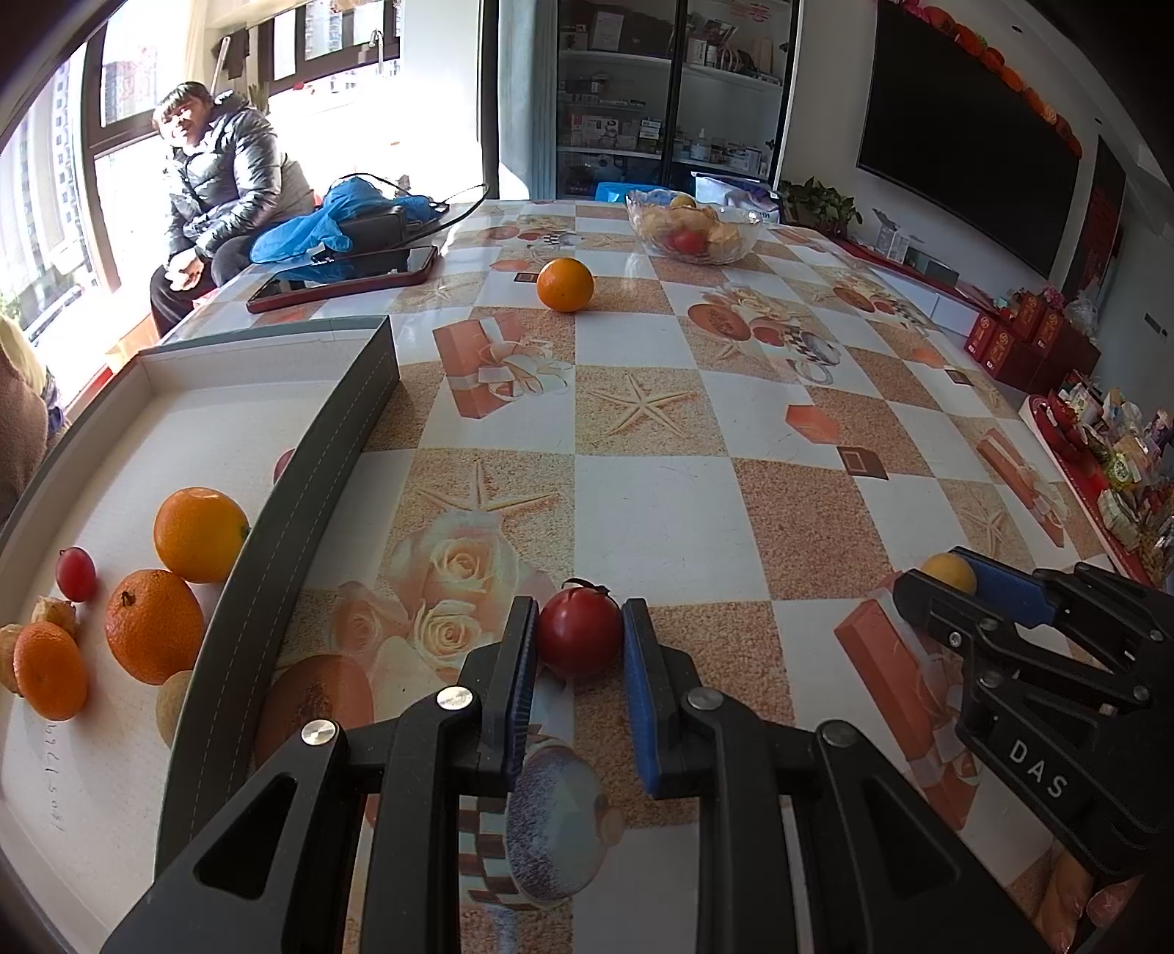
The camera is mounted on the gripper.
Input: Across the image, toward the red tomato-like fruit seen at 580,624, which way does the tray seen at 210,412 need to go? Left or right?
Output: right
Input: Compared with the tray seen at 210,412, is the red tomato-like fruit seen at 580,624 down or up in the picture?
Output: down
Input: When the tray seen at 210,412 is moved over to the red tomato-like fruit seen at 580,624, does it end up farther from the camera or closer to it?
Output: closer
Input: From this view, does the red tomato-like fruit seen at 580,624 appear narrower than 4 centimetres? (yes/no)
Output: yes
